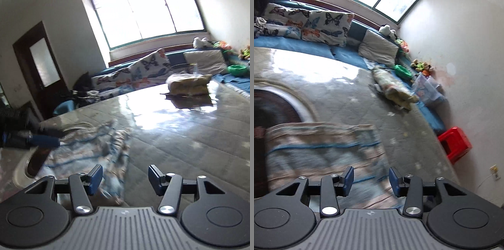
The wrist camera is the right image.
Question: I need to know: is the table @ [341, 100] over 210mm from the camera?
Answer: yes

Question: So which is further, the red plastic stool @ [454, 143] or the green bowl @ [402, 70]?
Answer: green bowl

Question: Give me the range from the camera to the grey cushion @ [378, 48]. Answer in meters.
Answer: 1.813

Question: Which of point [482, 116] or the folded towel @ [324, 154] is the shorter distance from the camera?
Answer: folded towel @ [324, 154]

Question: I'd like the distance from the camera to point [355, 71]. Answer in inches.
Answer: 20.2

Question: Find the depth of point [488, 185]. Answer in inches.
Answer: 46.2

